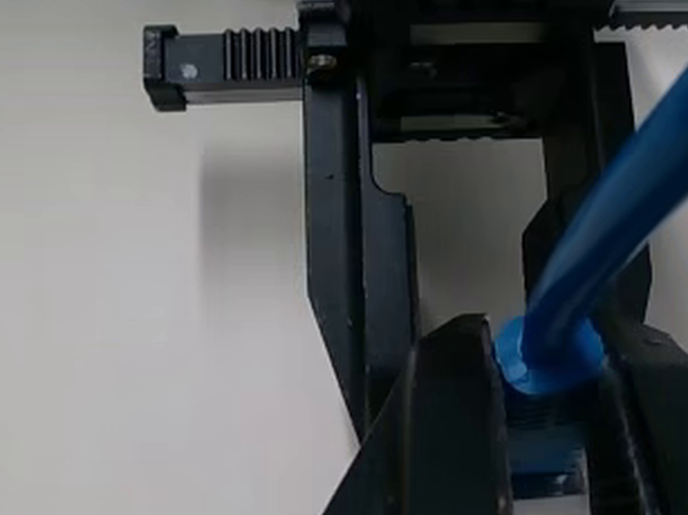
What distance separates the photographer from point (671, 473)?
0.213 ft

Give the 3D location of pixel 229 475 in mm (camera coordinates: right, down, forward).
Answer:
(-19, 38, 155)

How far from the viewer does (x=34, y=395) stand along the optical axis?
6.48 inches

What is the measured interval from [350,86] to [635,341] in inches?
2.47

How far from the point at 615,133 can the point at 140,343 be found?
3.73 inches

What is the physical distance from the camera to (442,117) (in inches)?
5.74

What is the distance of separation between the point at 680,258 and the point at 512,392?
0.110 m

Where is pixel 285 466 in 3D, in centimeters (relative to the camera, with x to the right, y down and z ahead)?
(-1.0, 3.6, 15.4)

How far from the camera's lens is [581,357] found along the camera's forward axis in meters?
0.079

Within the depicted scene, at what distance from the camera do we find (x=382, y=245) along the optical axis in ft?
0.403

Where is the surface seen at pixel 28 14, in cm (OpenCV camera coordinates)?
(-7.3, -5.7, 21.4)

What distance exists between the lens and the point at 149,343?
16.9cm

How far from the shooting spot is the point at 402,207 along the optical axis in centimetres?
12.4

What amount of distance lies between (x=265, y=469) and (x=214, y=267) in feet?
0.139

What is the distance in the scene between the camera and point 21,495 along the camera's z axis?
0.155 m

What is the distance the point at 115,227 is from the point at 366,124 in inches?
2.94

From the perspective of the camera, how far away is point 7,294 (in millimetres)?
176

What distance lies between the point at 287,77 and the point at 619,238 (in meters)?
0.096
